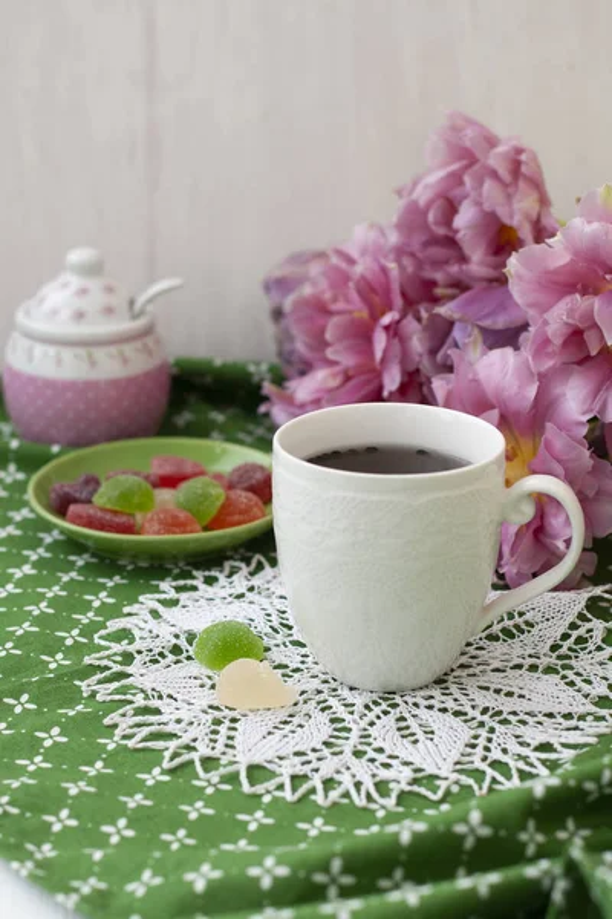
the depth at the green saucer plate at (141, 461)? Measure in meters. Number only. 0.901
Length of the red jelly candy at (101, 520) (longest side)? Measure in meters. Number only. 0.030
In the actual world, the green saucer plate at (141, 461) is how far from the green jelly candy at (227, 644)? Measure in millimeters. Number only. 223
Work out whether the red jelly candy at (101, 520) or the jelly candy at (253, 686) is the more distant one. red jelly candy
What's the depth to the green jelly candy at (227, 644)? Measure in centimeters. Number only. 69.5
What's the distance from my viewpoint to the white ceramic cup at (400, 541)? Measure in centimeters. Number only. 64.6
